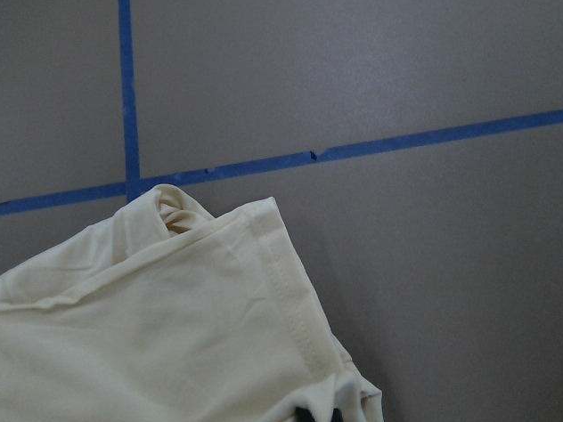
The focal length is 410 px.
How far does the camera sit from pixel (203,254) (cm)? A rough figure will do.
About 25 cm.

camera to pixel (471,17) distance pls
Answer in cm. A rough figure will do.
About 32 cm.

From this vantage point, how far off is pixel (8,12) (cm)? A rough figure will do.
About 35 cm.

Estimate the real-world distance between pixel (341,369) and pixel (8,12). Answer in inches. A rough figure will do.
About 15 in.

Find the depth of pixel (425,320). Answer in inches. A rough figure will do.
About 10 in.

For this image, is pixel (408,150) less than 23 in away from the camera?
Yes.

